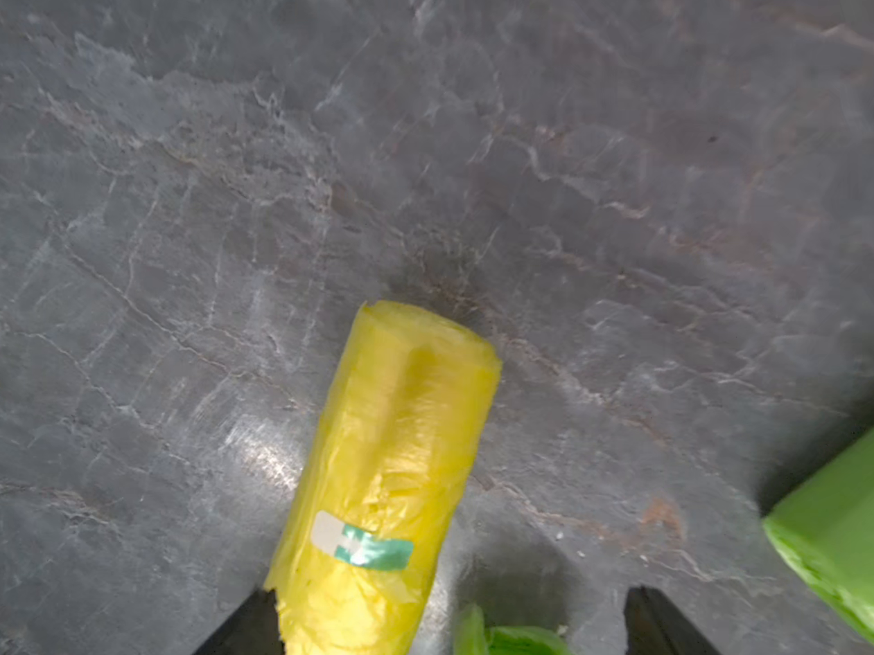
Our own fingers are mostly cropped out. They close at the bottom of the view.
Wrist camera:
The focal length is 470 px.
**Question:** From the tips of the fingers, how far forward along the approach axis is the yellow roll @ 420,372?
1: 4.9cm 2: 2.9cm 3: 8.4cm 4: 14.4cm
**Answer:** 1

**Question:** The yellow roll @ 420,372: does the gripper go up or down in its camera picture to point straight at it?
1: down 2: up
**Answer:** 2

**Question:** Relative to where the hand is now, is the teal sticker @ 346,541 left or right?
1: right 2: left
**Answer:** 2

